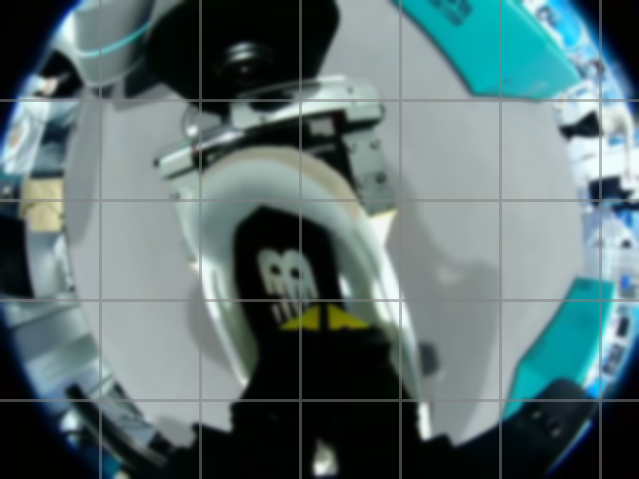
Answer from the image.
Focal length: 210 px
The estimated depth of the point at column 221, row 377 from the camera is 151 mm.
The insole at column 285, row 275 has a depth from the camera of 114 mm.
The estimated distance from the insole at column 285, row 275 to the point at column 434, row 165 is 156 mm.
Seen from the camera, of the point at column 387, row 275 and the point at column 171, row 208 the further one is the point at column 171, row 208.
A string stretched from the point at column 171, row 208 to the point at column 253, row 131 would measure 116 mm.
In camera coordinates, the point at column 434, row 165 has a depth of 167 mm.
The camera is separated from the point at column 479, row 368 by 172 mm.
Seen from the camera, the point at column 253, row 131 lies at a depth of 95 mm.
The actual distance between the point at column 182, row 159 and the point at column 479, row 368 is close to 361 mm.
